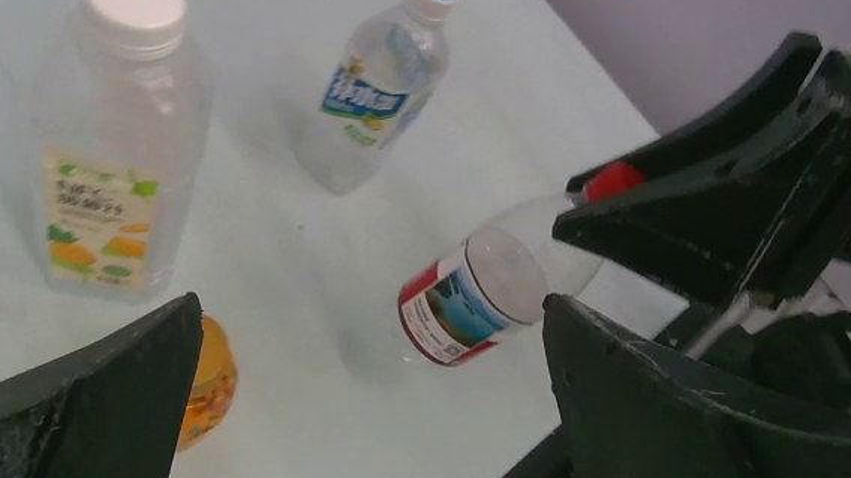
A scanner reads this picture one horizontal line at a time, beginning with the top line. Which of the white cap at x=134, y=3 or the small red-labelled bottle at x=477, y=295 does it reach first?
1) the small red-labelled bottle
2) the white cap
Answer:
2
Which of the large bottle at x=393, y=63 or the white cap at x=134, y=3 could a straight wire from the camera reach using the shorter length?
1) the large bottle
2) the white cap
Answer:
2
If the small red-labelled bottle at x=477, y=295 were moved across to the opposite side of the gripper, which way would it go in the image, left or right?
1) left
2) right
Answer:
1
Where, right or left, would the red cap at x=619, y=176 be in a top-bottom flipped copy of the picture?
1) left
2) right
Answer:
2
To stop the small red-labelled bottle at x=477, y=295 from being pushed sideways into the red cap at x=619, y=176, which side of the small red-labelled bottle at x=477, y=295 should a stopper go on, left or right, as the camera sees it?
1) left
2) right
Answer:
2
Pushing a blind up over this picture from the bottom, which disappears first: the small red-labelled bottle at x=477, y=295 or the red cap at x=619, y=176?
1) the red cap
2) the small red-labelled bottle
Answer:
2
